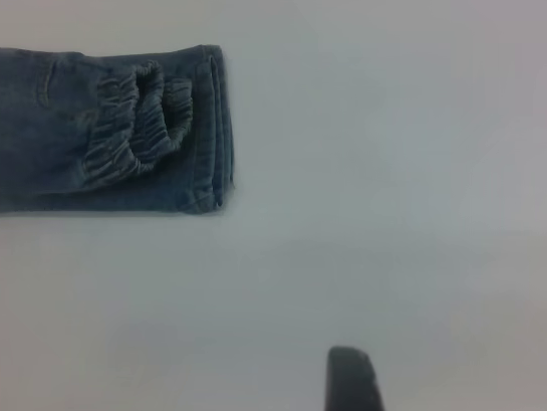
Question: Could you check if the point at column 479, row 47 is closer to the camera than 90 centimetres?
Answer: yep

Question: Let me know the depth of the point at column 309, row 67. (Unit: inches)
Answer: approximately 23 inches

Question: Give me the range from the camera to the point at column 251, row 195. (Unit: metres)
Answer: approximately 0.51 metres

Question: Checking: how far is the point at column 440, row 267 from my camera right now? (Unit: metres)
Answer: approximately 0.46 metres

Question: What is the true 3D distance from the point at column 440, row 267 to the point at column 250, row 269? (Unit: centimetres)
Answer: approximately 14 centimetres

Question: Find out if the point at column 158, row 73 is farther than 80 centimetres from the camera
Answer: nope

